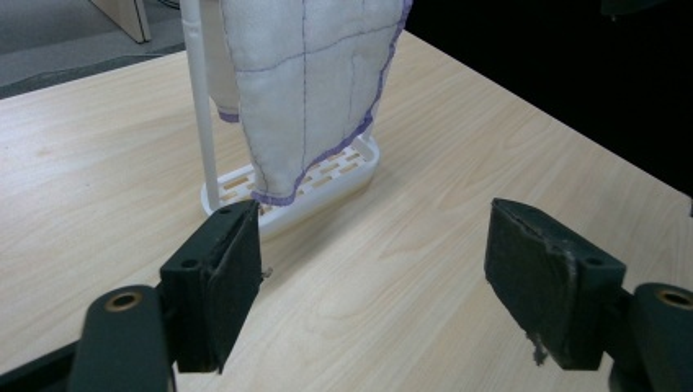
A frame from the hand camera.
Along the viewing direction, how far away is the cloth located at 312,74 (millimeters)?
The cloth located at 312,74 sits about 189 mm away.
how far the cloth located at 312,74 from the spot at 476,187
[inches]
9.4 in or so.
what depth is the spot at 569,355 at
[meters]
Close to 0.069 m.
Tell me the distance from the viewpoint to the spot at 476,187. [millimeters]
About 365 mm from the camera.
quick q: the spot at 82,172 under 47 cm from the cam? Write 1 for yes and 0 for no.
1
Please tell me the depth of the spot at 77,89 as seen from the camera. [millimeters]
Around 344 mm.
